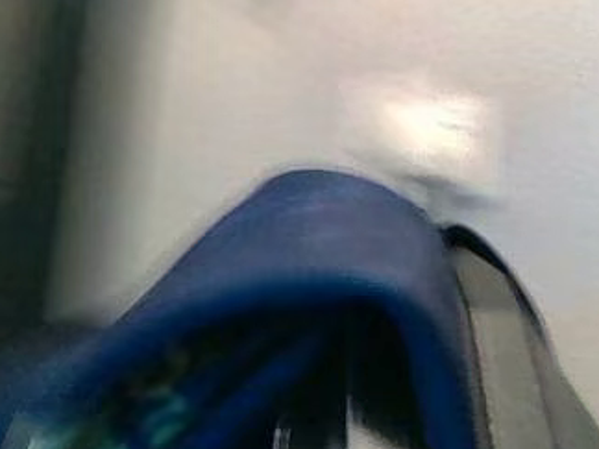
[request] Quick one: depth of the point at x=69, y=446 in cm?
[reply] around 8.3 centimetres
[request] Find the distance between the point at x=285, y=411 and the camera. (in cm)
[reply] around 7.5 centimetres
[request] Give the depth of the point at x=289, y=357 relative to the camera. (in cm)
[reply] around 7.5 centimetres
